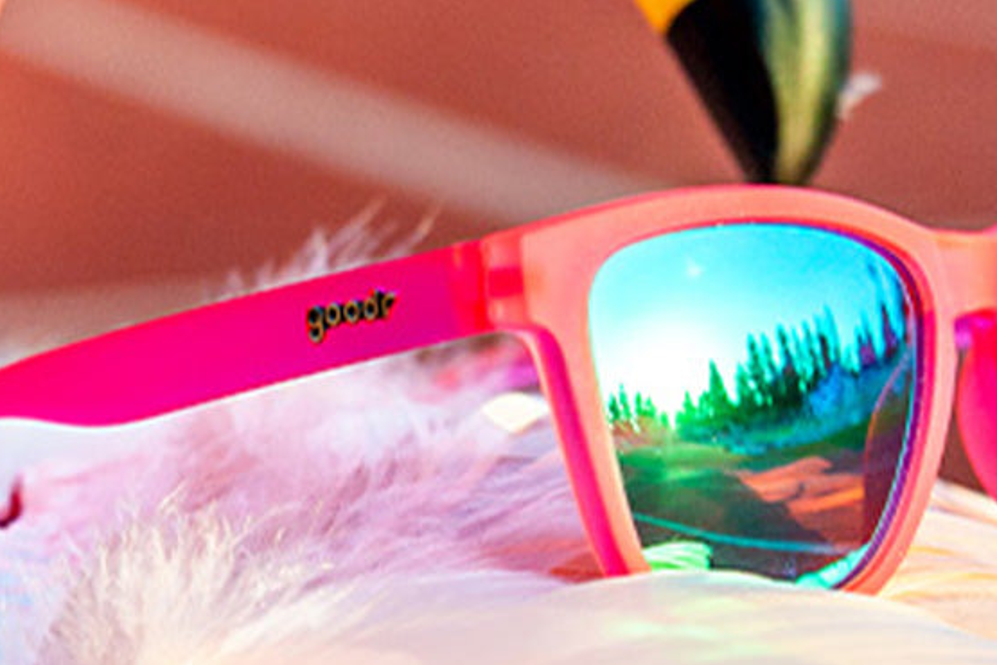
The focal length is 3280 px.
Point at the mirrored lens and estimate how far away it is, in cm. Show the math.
Pixel: (755, 396)
Endpoints: (719, 227), (794, 579)
Span in the image = sqrt((794 - 719)**2 + (579 - 227)**2) = 360 px
Physical span ~ 4.4 cm
Depth = focal length * physical span / span in the image = 3280 * 4.4 / 360 = 40.1 cm
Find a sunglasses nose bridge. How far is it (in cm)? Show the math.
Pixel: (970, 279)
Endpoints: (969, 345), (970, 234)
Span in the image = sqrt((970 - 969)**2 + (345 - 234)**2) = 111 px
Physical span ~ 1.5 cm
Depth = focal length * physical span / span in the image = 3280 * 1.5 / 111 = 44.3 cm
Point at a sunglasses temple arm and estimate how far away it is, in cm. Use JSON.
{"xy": [218, 351], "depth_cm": 40.2}
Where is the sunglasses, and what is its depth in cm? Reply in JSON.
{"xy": [741, 374], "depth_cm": 39.8}
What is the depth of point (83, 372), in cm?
41.9
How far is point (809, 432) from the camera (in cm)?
40.5
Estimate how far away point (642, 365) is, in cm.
39.2
